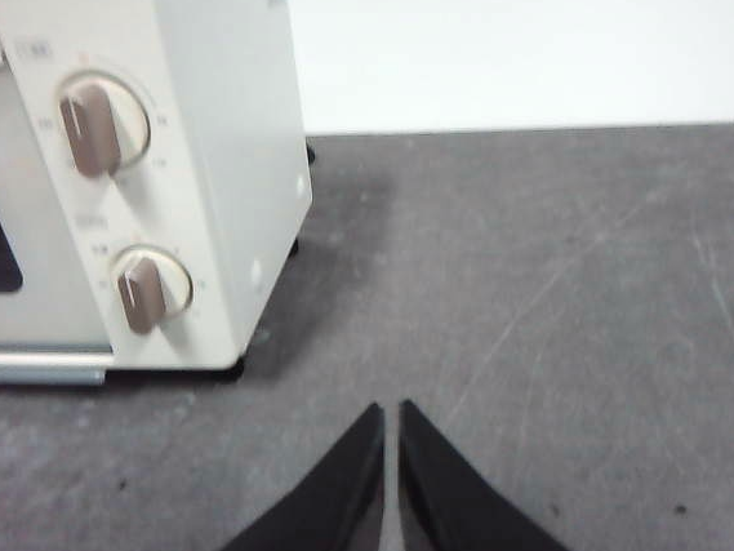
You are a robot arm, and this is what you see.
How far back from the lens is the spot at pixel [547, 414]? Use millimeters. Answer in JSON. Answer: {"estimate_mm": 290}
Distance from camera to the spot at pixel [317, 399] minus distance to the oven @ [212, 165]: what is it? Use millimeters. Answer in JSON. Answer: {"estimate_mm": 53}
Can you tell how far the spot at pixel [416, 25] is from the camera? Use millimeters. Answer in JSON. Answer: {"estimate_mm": 633}
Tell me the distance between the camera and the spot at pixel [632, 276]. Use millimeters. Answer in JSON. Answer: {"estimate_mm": 394}
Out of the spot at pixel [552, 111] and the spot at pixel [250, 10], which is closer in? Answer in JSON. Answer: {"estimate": "spot at pixel [250, 10]"}
